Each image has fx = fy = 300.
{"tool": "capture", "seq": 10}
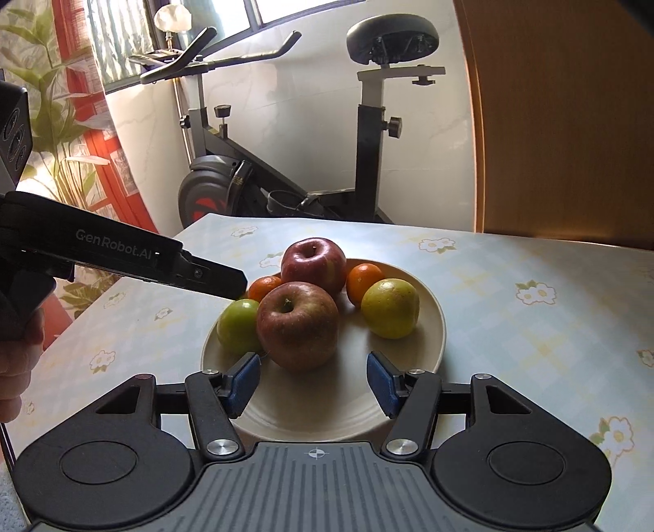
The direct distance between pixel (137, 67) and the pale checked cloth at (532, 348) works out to 1.690 meters.
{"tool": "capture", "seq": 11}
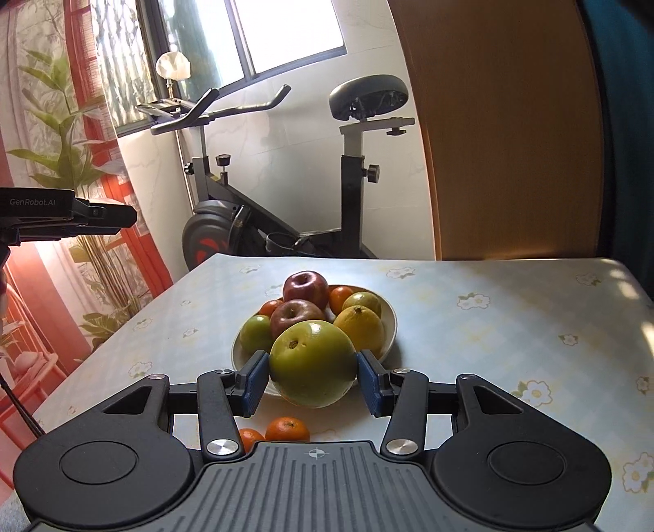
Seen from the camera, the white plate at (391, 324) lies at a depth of 0.332 meters.
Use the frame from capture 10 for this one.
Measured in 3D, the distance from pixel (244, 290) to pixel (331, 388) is 0.097 meters.
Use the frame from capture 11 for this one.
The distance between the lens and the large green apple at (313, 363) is 0.125 meters.
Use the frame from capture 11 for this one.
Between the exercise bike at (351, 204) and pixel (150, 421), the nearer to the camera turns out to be pixel (150, 421).
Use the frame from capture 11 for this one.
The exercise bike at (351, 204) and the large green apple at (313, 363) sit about 0.790 meters from each other.
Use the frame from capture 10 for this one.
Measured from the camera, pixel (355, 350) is 0.239 meters away.
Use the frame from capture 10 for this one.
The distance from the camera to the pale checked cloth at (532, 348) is 0.194 meters.
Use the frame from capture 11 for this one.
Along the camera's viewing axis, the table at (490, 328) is 0.308 meters out.
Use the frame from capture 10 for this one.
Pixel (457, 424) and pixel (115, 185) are 0.931 meters apart.
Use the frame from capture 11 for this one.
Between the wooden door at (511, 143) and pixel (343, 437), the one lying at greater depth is the wooden door at (511, 143).
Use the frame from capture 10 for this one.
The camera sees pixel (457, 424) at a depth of 0.165 meters.
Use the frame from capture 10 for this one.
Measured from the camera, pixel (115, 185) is 0.705 meters away.
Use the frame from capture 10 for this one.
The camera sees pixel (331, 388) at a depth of 0.216 meters.
